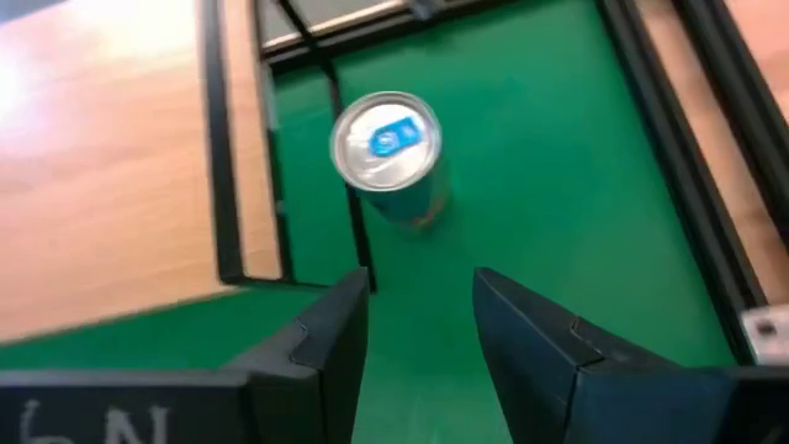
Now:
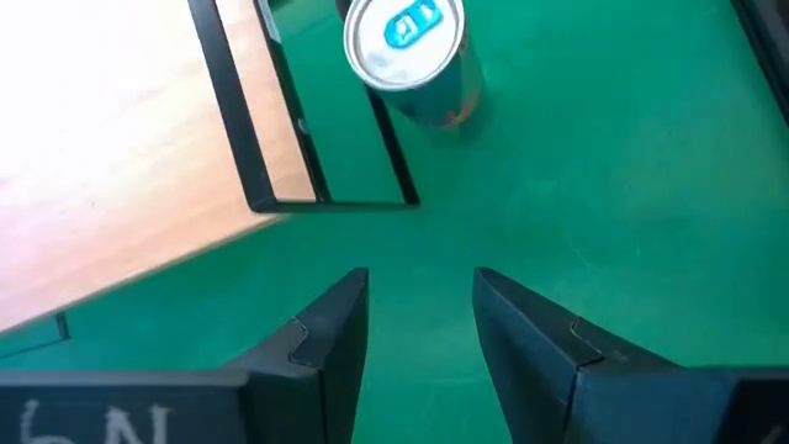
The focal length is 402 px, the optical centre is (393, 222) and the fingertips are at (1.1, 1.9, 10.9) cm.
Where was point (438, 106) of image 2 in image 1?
[408, 208]
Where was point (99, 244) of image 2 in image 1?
[47, 285]
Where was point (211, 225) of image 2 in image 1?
[170, 284]
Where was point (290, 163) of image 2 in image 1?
[262, 239]
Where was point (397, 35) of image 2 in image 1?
[378, 146]
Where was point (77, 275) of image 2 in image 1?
[21, 311]
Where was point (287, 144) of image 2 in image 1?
[264, 222]
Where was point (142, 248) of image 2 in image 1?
[94, 296]
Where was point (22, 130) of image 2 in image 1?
out of view
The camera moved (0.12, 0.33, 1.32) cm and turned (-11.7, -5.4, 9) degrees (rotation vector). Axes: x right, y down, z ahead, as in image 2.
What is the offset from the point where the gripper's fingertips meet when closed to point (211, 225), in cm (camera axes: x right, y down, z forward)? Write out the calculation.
Same point in image 1: (170, 284)
Lens distortion: small
Corrected for the turn = (170, 284) rotated by (11.7, 5.4, -9) degrees = (226, 230)
Disparity in x = 226 - 211 = 15 px
Pixels from centre = 226 - 393 = -167 px
Depth = (focal length * move right - pixels from centre * move ahead) / disparity = (402 * 0.12 - (-167) * 1.32) / 15 = (48.24 - (-220.44)) / 15 = 268.68 / 15 = 17.9 cm
Right of the camera = (x - centre x) * depth / focal length = (211 - 393) * 17.9 / 402 = -8.1 cm
Down from the camera = (y - centre y) * depth / focal length = (225 - 222) * 17.9 / 402 = 0.1 cm
Offset = (right, down, depth) - fingertips = (-8.1, 0.1, 17.9) - (1.1, 1.9, 10.9) = (-9.2, -1.8, 7.0) cm
Would the fingertips close on that exact spot? no
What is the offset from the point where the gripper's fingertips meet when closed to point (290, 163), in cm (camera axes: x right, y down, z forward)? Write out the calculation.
Same point in image 1: (262, 239)
Lens distortion: small, but the parallax is too slight for a reliable depth
Estimated depth ~ 16.8 cm
Right of the camera = (x - centre x) * depth / focal length = (290 - 393) * 16.8 / 402 = -4.3 cm
Down from the camera = (y - centre y) * depth / focal length = (163 - 222) * 16.8 / 402 = -2.5 cm
Offset = (right, down, depth) - fingertips = (-4.3, -2.5, 16.8) - (1.1, 1.9, 10.9) = (-5.4, -4.4, 5.9) cm
Would the fingertips close on that exact spot? no
